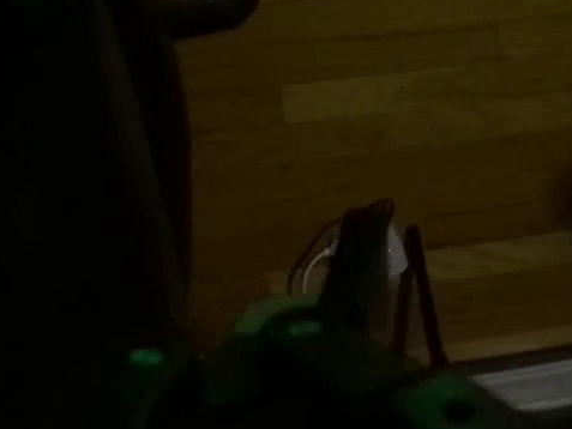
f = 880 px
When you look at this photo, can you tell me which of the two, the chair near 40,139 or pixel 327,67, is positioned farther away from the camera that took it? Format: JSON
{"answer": "pixel 327,67"}
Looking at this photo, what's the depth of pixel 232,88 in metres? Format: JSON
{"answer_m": 1.31}
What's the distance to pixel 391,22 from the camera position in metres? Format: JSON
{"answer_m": 1.25}
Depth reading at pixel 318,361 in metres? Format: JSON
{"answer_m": 0.11}
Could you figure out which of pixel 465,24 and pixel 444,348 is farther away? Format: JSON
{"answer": "pixel 444,348"}
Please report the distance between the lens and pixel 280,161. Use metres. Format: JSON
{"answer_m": 1.36}
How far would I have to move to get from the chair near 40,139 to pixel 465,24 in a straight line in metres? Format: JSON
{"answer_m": 0.98}
